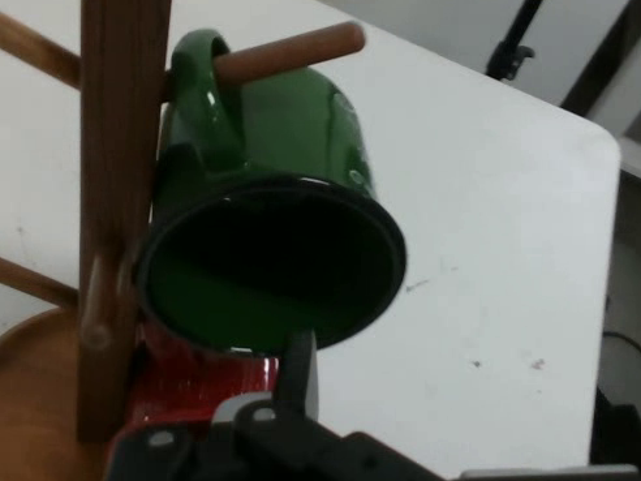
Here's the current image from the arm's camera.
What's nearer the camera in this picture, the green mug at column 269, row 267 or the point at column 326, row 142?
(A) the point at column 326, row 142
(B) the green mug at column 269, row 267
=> (A) the point at column 326, row 142
